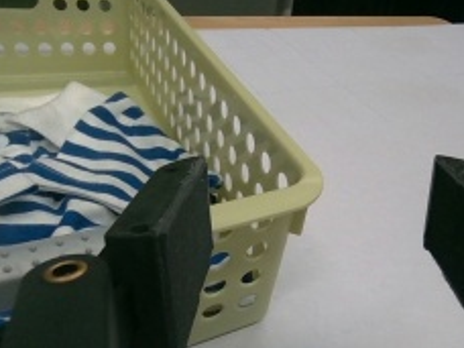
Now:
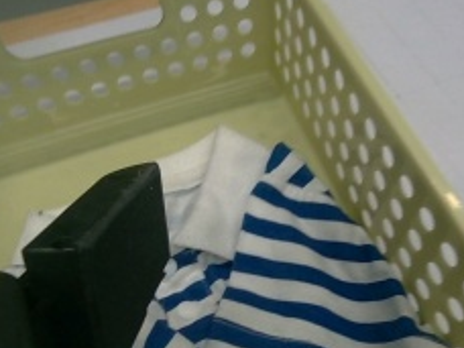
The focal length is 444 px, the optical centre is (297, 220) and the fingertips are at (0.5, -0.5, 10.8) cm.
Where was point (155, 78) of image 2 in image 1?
[25, 53]
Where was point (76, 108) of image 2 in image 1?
out of view
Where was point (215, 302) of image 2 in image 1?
[38, 164]
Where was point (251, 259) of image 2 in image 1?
[77, 147]
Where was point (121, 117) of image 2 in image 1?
out of view
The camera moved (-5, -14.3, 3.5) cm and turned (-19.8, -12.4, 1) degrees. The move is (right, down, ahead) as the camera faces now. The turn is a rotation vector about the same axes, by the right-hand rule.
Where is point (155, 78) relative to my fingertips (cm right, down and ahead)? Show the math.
Match in image 1: (25, 53)
Lens distortion: small
With the camera's turn undone = (25, 53) rotated by (19.8, 12.4, -1) degrees = (99, -119)
Shift in y = -119 − 78 = -197 px
Pixels from centre = -119 − 220 = -339 px
Depth = (focal length × move down − pixels from centre × move ahead) ÷ shift = (444 × (-14.3) − (-339) × 3.5) ÷ (-197) = (-6349.2 − (-1186.5)) ÷ (-197) = -5162.7 ÷ (-197) = 26.2 cm
Right of the camera = (x − centre x) × depth ÷ focal length = (155 − 297) × 26.2 ÷ 444 = -8.4 cm
Down from the camera = (y − centre y) × depth ÷ focal length = (78 − 220) × 26.2 ÷ 444 = -8.4 cm
Offset = (right, down, depth) − fingertips = (-8.4, -8.4, 26.2) − (0.5, -0.5, 10.8) = (-8.9, -7.9, 15.4) cm
Would closing now pinch that exact spot? no
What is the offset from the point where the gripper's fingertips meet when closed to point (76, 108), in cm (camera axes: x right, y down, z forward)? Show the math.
Match in image 1: out of view, so can't triangulate
Estimated depth ≈ 25.5 cm
Right of the camera = (x − centre x) × depth ÷ focal length = (76 − 297) × 25.5 ÷ 444 = -12.7 cm
Down from the camera = (y − centre y) × depth ÷ focal length = (108 − 220) × 25.5 ÷ 444 = -6.4 cm
Offset = (right, down, depth) − fingertips = (-12.7, -6.4, 25.5) − (0.5, -0.5, 10.8) = (-13.2, -5.9, 14.7) cm
Would closing now pinch that exact spot? no
